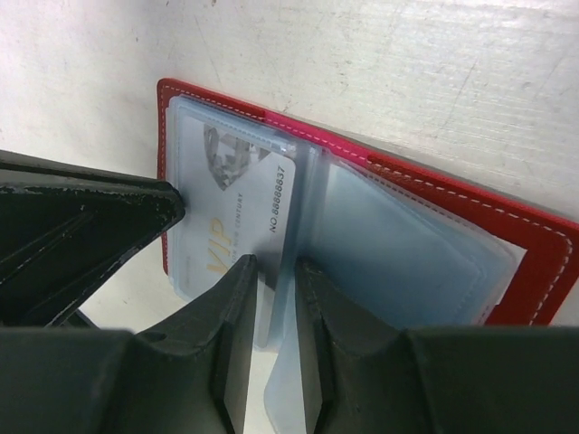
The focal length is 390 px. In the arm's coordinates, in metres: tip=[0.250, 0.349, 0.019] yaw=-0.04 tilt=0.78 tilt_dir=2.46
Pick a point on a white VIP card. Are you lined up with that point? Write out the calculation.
White VIP card: at (231, 180)
Spot straight below the gripper: (274, 264)
Gap right in the picture: about -0.020 m
Gap up in the picture: about 0.029 m
Picture right, in the arm's axes = (cos(yaw), sin(yaw)) = (cos(-0.04), sin(-0.04)) = (0.999, -0.040)
Picture up, in the arm's axes = (-sin(yaw), cos(yaw)) = (0.040, 0.999)
Move = gap right * picture right + gap up * picture up = -0.020 * (0.999, -0.040) + 0.029 * (0.040, 0.999) = (-0.019, 0.030) m
Target = tip + move = (0.250, 0.349) + (-0.019, 0.030) = (0.231, 0.379) m
Length of the move = sqrt((-0.019)^2 + 0.030^2) = 0.036 m
Lined up (within 0.02 m)? 0.036 >= 0.02, so no
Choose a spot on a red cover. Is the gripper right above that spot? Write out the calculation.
Red cover: at (555, 240)
Spot straight below the gripper: (274, 264)
Gap right in the picture: about 0.082 m
Gap up in the picture: about 0.035 m
Picture right, in the arm's axes = (cos(yaw), sin(yaw)) = (cos(-0.04), sin(-0.04)) = (0.999, -0.040)
Picture up, in the arm's axes = (-sin(yaw), cos(yaw)) = (0.040, 0.999)
Move = gap right * picture right + gap up * picture up = 0.082 * (0.999, -0.040) + 0.035 * (0.040, 0.999) = (0.083, 0.032) m
Target = tip + move = (0.250, 0.349) + (0.083, 0.032) = (0.333, 0.381) m
Length of the move = sqrt(0.083^2 + 0.032^2) = 0.089 m
Lined up (within 0.02 m)? 0.089 >= 0.02, so no
